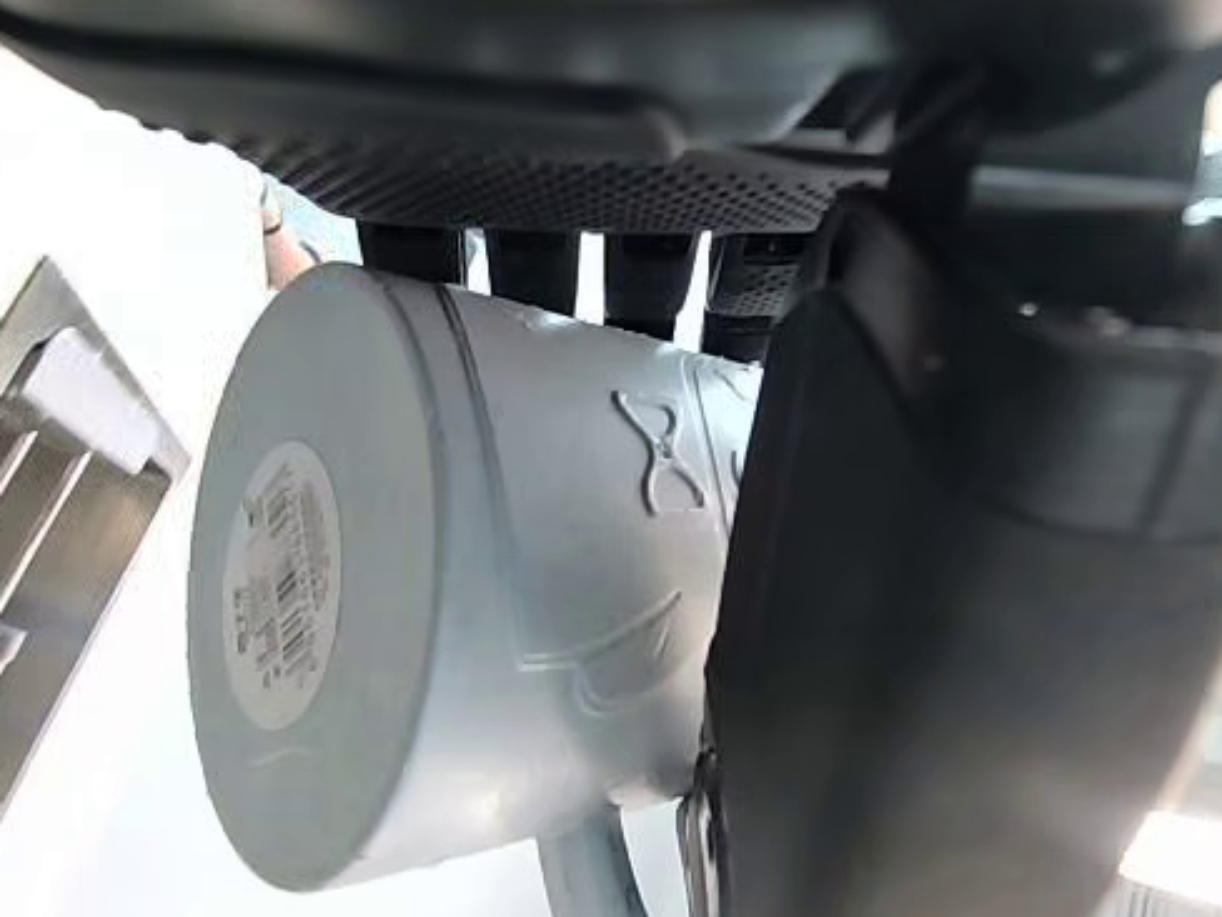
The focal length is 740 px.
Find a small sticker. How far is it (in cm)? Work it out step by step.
Location: (281, 562)
Opposite edges: (281, 447), (281, 727)
Apparent size = 727 - 447 = 280 px
Actual size ~ 3.4 cm
Distance = focal length * actual size / apparent size = 740 * 3.4 / 280 = 9.0 cm
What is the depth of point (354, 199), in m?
0.08
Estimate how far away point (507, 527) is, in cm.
7.5
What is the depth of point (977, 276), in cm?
4.5
